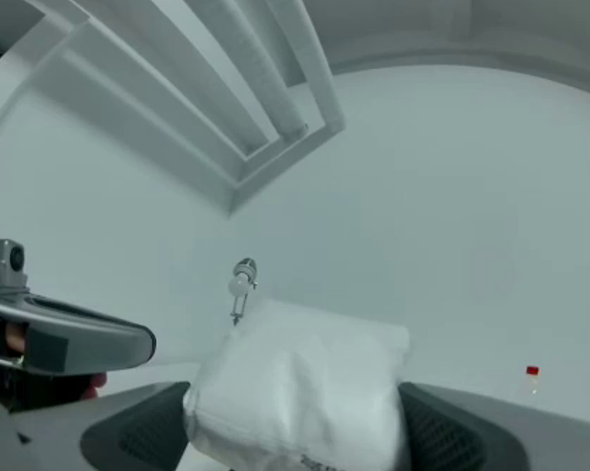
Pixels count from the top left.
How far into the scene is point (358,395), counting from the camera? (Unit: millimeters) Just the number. 58
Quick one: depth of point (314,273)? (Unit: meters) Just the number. 0.727
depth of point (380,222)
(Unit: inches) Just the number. 27.7
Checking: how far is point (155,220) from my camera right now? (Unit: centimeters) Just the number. 69.2
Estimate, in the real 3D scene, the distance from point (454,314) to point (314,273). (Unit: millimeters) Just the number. 457
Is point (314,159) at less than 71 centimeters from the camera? no
